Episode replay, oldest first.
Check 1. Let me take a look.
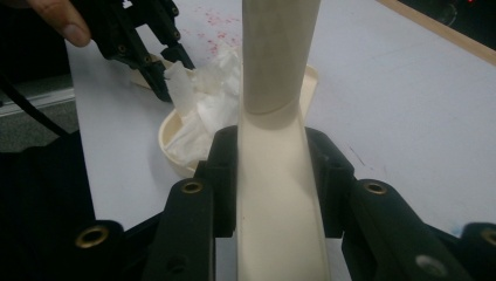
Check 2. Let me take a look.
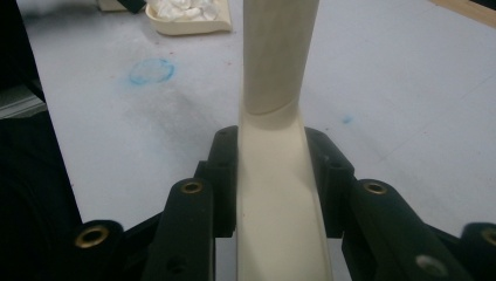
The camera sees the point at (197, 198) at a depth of 6.8 cm.
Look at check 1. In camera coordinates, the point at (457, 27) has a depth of 152.8 cm.
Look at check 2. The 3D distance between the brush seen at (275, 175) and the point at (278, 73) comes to 3.6 cm.
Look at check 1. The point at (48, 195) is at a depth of 23.4 cm.
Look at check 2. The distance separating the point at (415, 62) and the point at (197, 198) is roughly 31.4 cm.
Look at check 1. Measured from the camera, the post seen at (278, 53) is 8.2 cm away.
